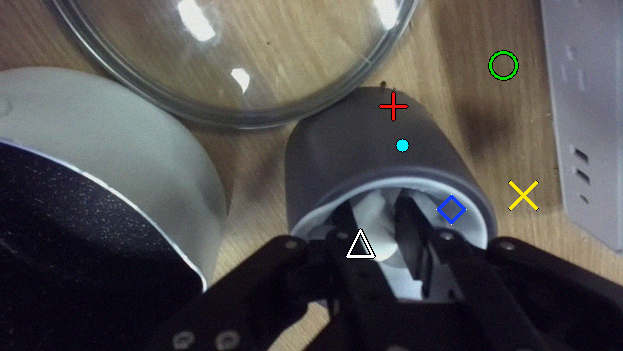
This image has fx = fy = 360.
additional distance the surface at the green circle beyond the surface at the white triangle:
7.5 cm.
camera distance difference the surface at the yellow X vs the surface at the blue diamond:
8.4 cm.
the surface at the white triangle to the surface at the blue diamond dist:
5.9 cm.
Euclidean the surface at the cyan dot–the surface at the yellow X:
13.9 cm.
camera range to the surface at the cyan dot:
15.5 cm.
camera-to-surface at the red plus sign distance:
18.6 cm.
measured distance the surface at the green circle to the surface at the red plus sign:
6.9 cm.
